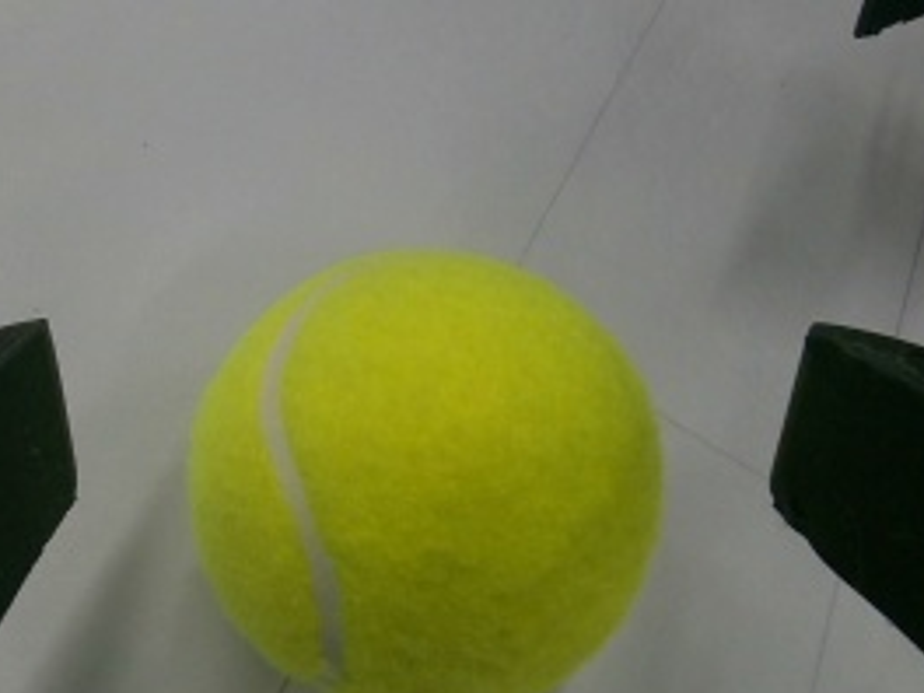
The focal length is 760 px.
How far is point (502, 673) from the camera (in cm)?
8.8
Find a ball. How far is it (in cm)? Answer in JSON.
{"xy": [425, 484], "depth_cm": 8.1}
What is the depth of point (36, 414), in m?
0.085
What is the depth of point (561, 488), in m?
0.084
